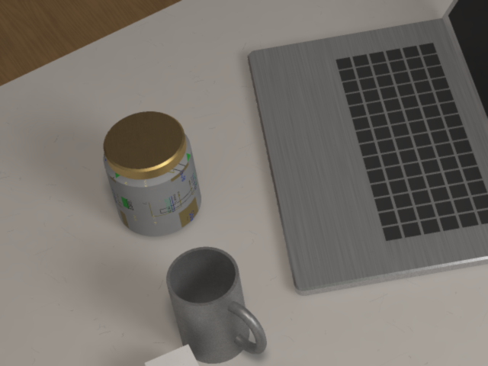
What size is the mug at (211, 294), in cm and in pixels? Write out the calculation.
Real size ≈ 11.2 cm
Endpoints: (199, 247), (229, 359)
Size in pixels = √((229 - 199)² + (359 - 247)²) = 116 px
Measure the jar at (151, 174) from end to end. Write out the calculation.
Real size ≈ 12.6 cm
Endpoints: (136, 113), (167, 234)
Size in pixels = √((167 - 136)² + (234 - 113)²) = 125 px
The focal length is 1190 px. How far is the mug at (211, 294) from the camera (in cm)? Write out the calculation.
Distance from the camera = focal length · real size / size in pixels = 1190 · 11.2 / 116 = 114.9 cm
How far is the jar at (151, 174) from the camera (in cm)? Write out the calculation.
Distance from the camera = focal length · real size / size in pixels = 1190 · 12.6 / 125 = 120.0 cm
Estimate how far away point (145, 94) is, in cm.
134.9
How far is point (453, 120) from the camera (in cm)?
125.5
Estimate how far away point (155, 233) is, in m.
1.201
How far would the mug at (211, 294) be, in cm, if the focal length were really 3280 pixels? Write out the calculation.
Distance from the camera = focal length · real size / size in pixels = 3280 · 11.2 / 116 = 316.7 cm
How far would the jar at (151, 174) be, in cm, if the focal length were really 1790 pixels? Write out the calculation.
Distance from the camera = focal length · real size / size in pixels = 1790 · 12.6 / 125 = 180.4 cm
